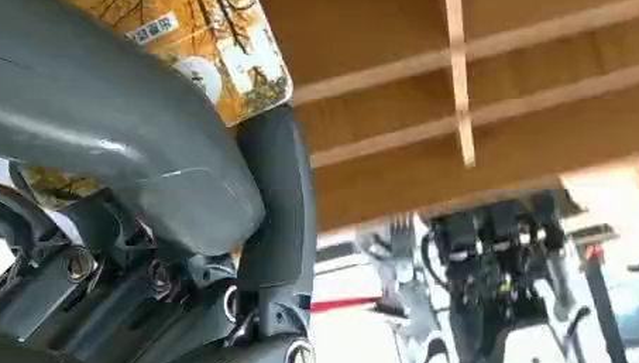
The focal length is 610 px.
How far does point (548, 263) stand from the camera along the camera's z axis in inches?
87.29

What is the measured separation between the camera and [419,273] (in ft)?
6.909

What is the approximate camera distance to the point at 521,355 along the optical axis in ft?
6.532

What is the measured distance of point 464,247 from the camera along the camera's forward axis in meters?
2.146

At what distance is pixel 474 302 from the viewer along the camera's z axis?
211.1cm

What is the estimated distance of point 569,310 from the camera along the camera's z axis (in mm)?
2177

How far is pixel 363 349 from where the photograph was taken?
751.1 centimetres

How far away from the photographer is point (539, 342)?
78.92 inches
